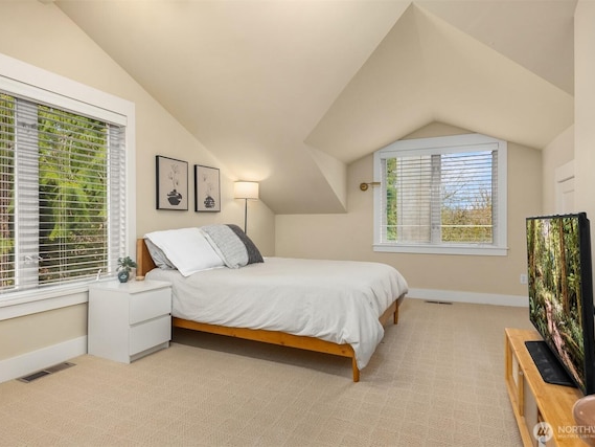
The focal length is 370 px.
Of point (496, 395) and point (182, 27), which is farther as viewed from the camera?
point (182, 27)

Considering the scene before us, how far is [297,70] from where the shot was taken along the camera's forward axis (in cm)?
301

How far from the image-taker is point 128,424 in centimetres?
183

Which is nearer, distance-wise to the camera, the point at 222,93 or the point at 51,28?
the point at 51,28

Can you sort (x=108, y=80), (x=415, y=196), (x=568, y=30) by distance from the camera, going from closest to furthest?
(x=568, y=30), (x=108, y=80), (x=415, y=196)

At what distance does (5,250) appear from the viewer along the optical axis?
2427 millimetres

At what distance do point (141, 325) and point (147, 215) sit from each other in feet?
3.77

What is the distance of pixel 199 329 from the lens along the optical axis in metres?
2.93

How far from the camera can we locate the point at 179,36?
2845 millimetres

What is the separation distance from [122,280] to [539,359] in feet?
9.20

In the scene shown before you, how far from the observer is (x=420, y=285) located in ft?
16.1

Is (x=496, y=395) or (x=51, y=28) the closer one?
(x=496, y=395)

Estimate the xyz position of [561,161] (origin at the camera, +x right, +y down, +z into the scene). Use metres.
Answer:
(2.58, -0.61, 3.62)

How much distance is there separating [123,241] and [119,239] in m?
0.04

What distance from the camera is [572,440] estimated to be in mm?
1059

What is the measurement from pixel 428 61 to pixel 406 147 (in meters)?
2.05

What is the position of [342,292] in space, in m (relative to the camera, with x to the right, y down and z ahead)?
(0.29, 0.45, 2.39)

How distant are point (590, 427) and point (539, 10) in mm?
2090

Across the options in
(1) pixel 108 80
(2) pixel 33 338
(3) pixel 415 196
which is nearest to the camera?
(2) pixel 33 338

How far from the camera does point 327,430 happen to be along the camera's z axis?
5.89 ft

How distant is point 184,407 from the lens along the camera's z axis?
2.00m

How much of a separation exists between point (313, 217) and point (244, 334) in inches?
116

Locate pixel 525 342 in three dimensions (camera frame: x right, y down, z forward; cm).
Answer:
(119, 62, 192)
